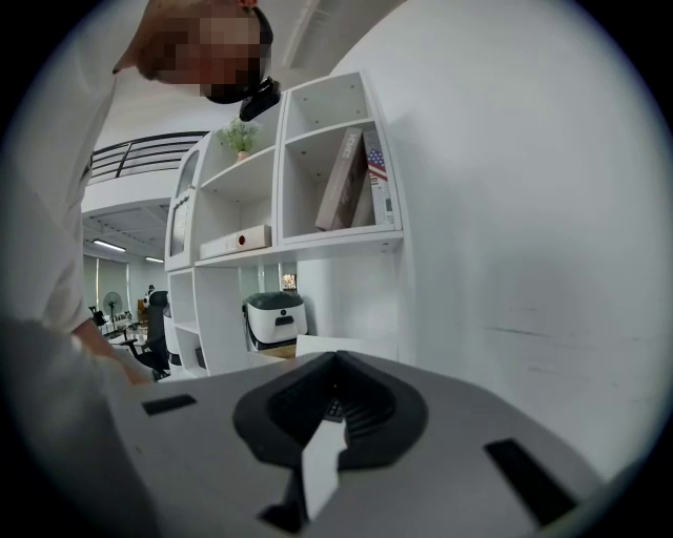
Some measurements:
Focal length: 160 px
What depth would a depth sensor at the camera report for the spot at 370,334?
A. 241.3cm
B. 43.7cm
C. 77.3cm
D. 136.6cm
C.
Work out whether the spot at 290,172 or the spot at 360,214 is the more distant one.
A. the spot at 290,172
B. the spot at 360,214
B.
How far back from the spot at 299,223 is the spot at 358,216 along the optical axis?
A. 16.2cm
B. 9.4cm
B.
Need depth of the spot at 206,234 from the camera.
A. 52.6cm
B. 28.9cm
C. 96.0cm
A.
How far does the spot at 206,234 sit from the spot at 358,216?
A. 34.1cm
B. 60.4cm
B.
